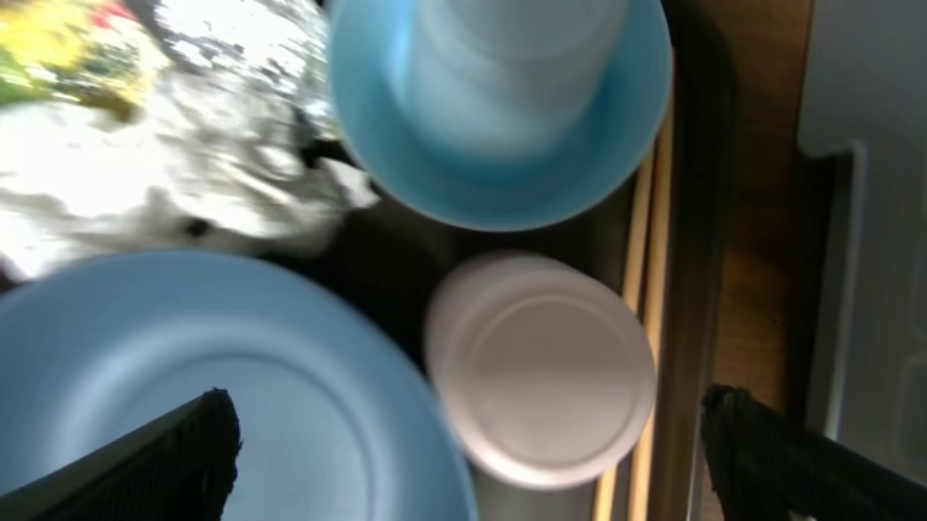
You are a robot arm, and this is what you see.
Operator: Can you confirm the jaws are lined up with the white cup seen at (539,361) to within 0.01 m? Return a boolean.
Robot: False
